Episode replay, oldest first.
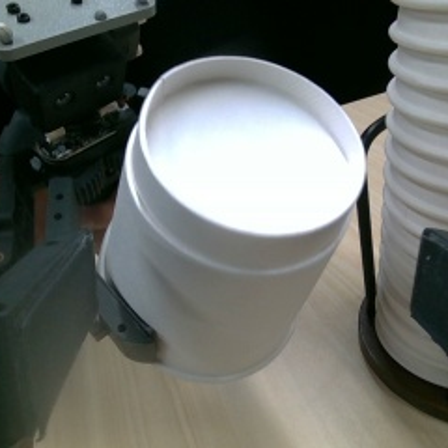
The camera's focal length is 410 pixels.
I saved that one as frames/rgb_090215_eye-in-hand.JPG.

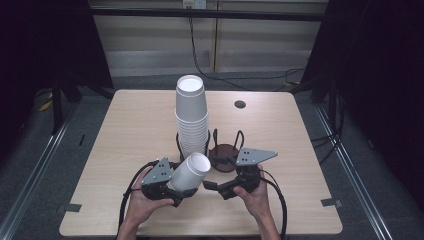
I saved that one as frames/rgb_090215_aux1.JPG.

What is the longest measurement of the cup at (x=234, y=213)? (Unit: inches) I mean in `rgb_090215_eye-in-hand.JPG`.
roughly 4.1 in
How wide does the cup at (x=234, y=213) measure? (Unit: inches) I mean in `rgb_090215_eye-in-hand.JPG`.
roughly 2.3 in
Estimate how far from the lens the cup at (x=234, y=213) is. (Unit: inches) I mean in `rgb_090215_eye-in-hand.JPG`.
roughly 3.8 in
